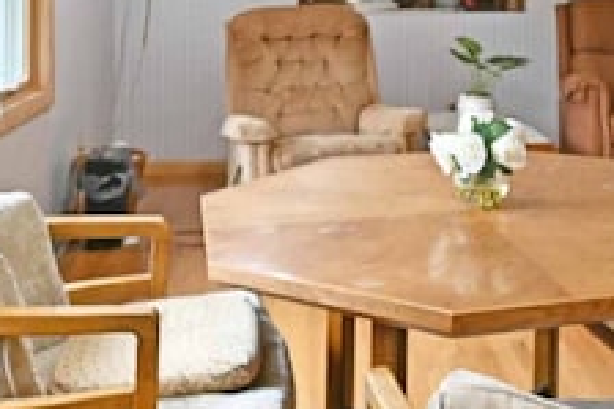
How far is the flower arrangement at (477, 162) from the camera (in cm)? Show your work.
Opposite edges: (429, 150), (526, 150)
Physical size ≈ 20.3 cm
Apparent size = 526 - 429 = 97 px
Focal length ≈ 1230 px
Depth = focal length × physical size / apparent size = 1230 × 20.3 / 97 = 257.4 cm
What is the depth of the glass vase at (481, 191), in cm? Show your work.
Opposite edges: (453, 186), (510, 180)
Physical size ≈ 11.8 cm
Apparent size = √((510 - 453)² + (186 - 180)²) = 57 px
Depth = focal length × physical size / apparent size = 1230 × 11.8 / 57 = 254.6 cm
